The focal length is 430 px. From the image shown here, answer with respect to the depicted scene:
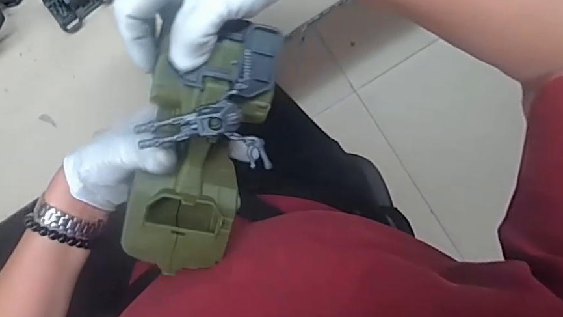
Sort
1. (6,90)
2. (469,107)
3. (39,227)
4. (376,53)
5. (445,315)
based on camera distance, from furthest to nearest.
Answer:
(376,53) → (469,107) → (6,90) → (39,227) → (445,315)

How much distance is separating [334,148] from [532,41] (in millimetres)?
291

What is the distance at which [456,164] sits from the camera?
1.094 meters

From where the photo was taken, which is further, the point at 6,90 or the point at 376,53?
the point at 376,53

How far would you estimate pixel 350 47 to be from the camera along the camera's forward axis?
1.153 meters

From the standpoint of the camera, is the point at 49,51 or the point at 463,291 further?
the point at 49,51

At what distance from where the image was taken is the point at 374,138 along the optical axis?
113.7 centimetres

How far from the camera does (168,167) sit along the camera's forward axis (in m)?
0.275

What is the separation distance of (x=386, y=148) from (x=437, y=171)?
0.132 metres

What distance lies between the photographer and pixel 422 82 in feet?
3.709

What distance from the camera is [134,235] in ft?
0.980

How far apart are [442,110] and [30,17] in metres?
0.945

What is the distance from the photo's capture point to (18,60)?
1.279 ft

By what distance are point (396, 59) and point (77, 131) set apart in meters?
0.918

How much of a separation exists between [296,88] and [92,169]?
854 millimetres

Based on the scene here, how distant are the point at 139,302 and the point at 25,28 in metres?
0.289

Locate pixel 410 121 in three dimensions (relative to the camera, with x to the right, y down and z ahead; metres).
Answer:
(0.318, -0.098, 1.176)

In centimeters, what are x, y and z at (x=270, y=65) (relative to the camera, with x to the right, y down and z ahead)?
(-0.8, -6.0, 27.8)

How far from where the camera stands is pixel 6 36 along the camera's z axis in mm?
386

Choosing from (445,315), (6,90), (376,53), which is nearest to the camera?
(445,315)

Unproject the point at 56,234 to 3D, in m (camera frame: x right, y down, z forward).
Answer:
(-0.183, 0.062, 0.327)

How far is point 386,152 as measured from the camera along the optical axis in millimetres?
1135

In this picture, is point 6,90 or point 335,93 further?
point 335,93
